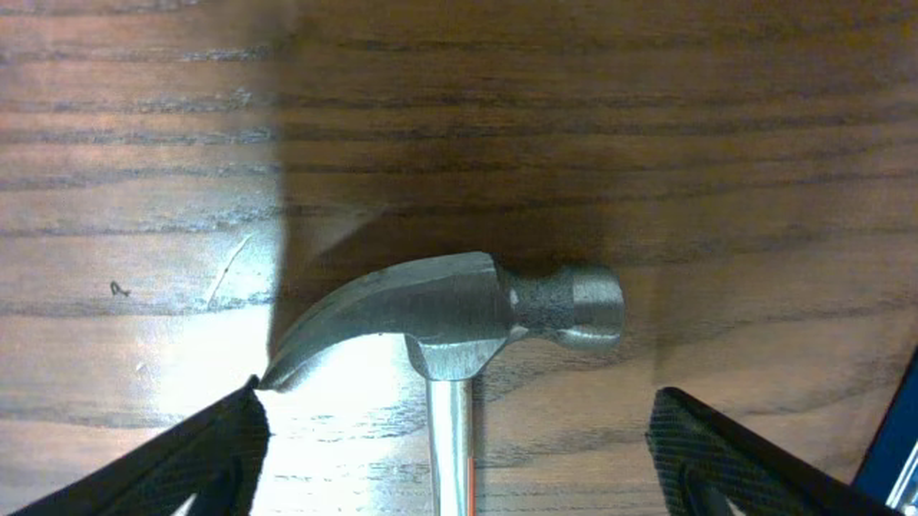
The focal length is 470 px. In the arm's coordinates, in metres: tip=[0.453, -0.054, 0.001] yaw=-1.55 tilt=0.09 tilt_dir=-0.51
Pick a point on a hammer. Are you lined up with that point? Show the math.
Hammer: at (451, 301)
Where the gripper would land: (452, 407)
Offset right in the picture ≈ 0.000 m
Offset up in the picture ≈ 0.030 m
Picture right, in the arm's axes = (cos(yaw), sin(yaw)) = (cos(-1.55), sin(-1.55)) = (0.021, -1.000)
Picture up, in the arm's axes = (-sin(yaw), cos(yaw)) = (1.000, 0.021)
Move = offset right × picture right + offset up × picture up = 0.000 × (0.021, -1.000) + 0.030 × (1.000, 0.021) = (0.030, 0.001) m
Goal = tip + move = (0.453, -0.054) + (0.030, 0.001) = (0.483, -0.053) m
Distance to move = √(0.030² + 0.001²) = 0.030 m
Lined up (within 0.02 m)? 0.030 ≥ 0.02, so no
